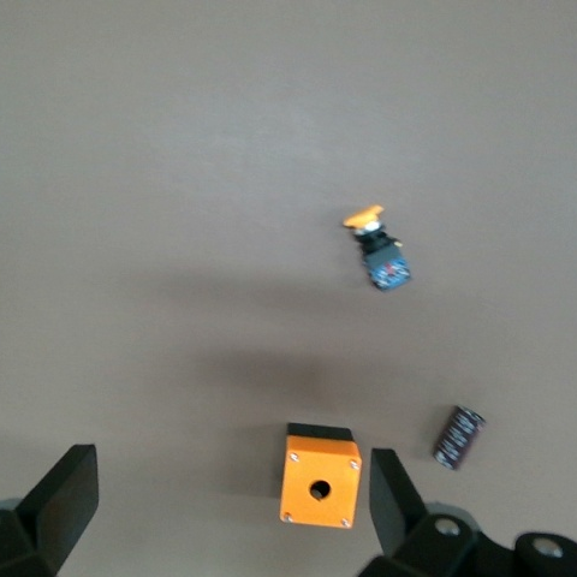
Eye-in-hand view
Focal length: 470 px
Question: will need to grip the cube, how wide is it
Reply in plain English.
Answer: The breadth of the cube is about 76 millimetres.

